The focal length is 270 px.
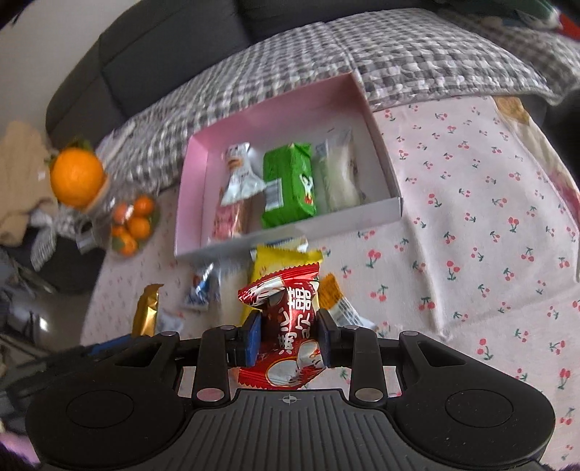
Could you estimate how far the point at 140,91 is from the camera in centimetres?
75.1

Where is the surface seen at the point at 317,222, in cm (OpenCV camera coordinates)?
(2.5, -2.5, 24.7)

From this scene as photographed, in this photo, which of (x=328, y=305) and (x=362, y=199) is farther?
(x=362, y=199)

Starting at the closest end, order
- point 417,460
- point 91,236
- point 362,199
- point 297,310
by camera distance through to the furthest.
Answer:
point 417,460 < point 297,310 < point 362,199 < point 91,236

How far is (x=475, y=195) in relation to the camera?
0.23 meters

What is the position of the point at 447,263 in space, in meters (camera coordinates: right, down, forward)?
(0.140, 0.012, 0.213)

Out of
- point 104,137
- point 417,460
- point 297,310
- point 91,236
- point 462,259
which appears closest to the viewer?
point 417,460

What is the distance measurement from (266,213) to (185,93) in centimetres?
62.0

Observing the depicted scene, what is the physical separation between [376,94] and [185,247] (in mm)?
328

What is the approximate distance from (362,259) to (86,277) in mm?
1081

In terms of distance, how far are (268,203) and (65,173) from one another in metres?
0.33

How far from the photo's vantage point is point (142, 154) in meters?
0.46

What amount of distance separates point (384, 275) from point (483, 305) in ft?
0.31

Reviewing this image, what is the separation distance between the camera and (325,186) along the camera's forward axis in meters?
0.28

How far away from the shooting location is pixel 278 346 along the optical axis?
118 mm

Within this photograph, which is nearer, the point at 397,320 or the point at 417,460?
the point at 417,460

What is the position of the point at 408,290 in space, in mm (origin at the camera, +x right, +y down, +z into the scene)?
(102, 35, 217)

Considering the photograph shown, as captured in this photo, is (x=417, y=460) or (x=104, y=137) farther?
(x=104, y=137)

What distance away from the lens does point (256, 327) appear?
0.11 metres

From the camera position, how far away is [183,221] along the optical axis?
1.058ft

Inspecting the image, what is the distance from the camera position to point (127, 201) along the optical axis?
15.62 inches

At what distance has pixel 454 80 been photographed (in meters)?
0.28

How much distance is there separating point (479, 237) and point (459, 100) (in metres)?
0.22
